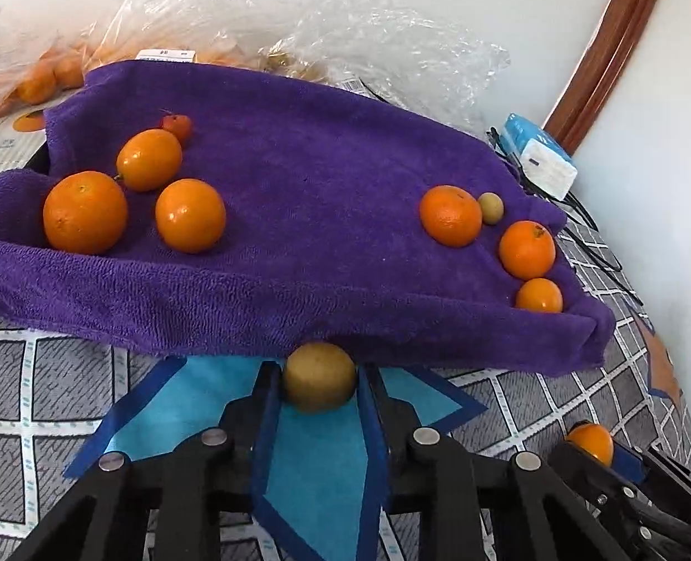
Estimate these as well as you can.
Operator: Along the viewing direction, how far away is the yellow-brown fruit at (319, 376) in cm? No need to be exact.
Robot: 11
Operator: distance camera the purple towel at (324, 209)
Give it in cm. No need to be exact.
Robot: 19
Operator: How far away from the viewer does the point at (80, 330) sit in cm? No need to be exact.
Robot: 10
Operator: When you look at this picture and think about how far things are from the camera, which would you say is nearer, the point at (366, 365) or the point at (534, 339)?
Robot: point at (366, 365)
